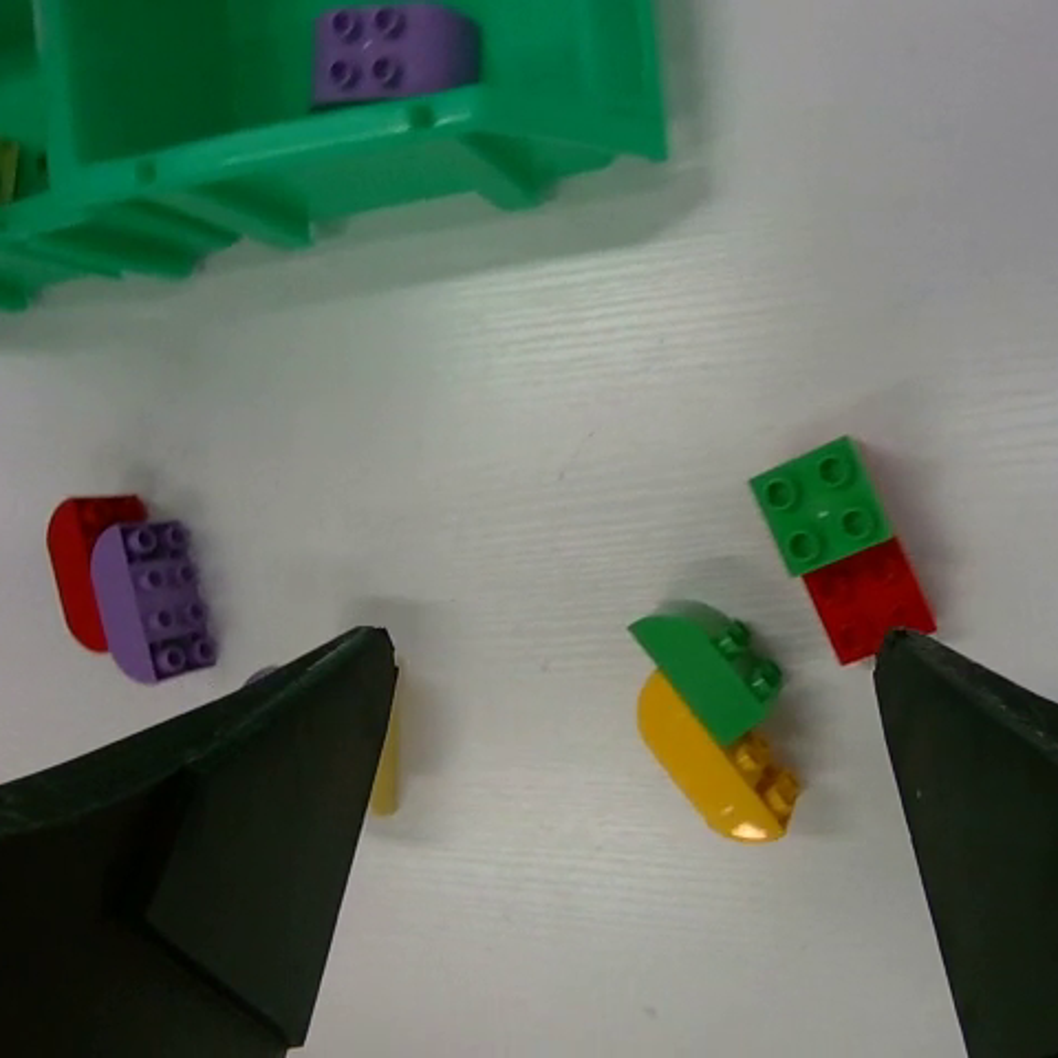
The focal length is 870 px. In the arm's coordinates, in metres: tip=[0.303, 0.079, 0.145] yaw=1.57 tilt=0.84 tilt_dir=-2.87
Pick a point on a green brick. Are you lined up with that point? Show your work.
Green brick: pixel (821, 505)
Going straight down, the gripper lands at: (763, 563)
Offset right in the image: about 0.022 m
Offset up in the image: about 0.021 m
Image right, in the arm's axes = (cos(yaw), sin(yaw)) = (cos(1.57), sin(1.57)) = (0.001, 1.000)
Image up, in the arm's axes = (-sin(yaw), cos(yaw)) = (-1.000, 0.001)
Move = offset right * image right + offset up * image up = 0.022 * (0.001, 1.000) + 0.021 * (-1.000, 0.001) = (-0.021, 0.022) m
Target = tip + move = (0.303, 0.079) + (-0.021, 0.022) = (0.282, 0.101) m
Length of the move = sqrt((-0.021)^2 + 0.022^2) = 0.030 m
Lined up (within 0.02 m)? 0.030 >= 0.02, so no
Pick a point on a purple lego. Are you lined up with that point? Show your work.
Purple lego: pixel (139, 567)
Going straight down, the gripper lands at: (763, 563)
Offset right in the image: about -0.237 m
Offset up in the image: about -0.005 m
Image right, in the arm's axes = (cos(yaw), sin(yaw)) = (cos(1.57), sin(1.57)) = (0.001, 1.000)
Image up, in the arm's axes = (-sin(yaw), cos(yaw)) = (-1.000, 0.001)
Move = offset right * image right + offset up * image up = -0.237 * (0.001, 1.000) + (-0.005) * (-1.000, 0.001) = (0.005, -0.237) m
Target = tip + move = (0.303, 0.079) + (0.005, -0.237) = (0.308, -0.158) m
Length of the move = sqrt(0.005^2 + (-0.237)^2) = 0.237 m
Lined up (within 0.02 m)? 0.237 >= 0.02, so no
